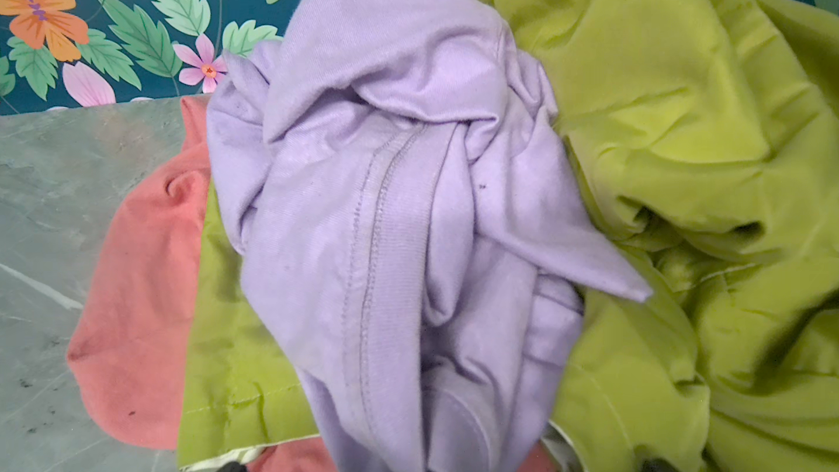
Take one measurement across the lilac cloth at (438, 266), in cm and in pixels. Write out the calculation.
True size ≈ 18.1 cm
Edge pixels: (299, 4), (533, 444)
Size in the image = √((533 − 299)² + (444 − 4)²) = 498 px
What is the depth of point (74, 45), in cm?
37.7
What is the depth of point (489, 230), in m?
0.137
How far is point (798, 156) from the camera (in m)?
0.105
